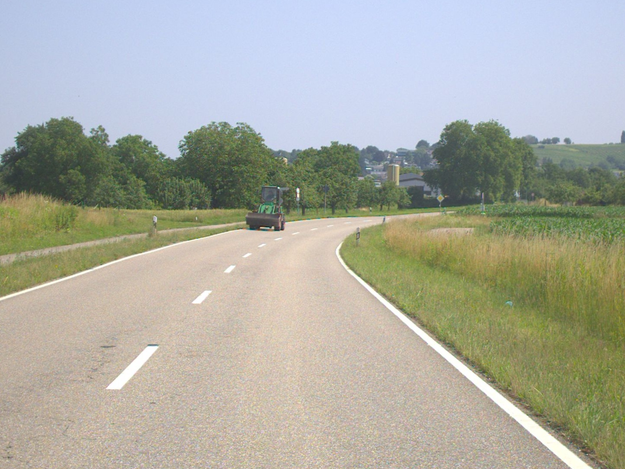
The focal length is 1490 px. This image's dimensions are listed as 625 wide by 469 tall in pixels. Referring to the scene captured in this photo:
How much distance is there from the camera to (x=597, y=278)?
66.7 feet

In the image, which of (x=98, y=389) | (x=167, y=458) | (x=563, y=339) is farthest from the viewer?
(x=563, y=339)

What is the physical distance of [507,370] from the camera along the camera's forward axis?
13943 mm

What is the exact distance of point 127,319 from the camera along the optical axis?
2023cm

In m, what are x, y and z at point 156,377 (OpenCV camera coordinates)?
(-1.43, 1.30, 13.62)

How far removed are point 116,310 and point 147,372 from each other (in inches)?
318

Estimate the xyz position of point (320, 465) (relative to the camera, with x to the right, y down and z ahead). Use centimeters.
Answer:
(4, 137, 889)

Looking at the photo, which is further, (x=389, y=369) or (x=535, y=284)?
(x=535, y=284)

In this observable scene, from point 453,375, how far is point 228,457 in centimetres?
530

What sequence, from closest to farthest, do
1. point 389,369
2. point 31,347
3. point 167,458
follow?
point 167,458 < point 389,369 < point 31,347

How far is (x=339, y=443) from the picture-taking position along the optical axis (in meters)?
9.88

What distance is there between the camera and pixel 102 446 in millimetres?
9603

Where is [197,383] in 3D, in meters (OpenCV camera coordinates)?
(-1.02, 1.31, 13.26)

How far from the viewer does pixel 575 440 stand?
10170mm

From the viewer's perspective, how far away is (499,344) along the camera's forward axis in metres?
16.1

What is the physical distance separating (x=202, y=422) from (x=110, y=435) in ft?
2.81

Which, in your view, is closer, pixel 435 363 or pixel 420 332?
pixel 435 363

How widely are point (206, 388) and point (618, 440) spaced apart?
14.5 ft

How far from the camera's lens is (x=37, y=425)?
1038cm

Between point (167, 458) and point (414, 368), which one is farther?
point (414, 368)

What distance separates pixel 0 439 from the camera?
983 cm

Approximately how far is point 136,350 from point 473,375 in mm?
3918

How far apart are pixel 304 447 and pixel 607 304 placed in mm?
10005
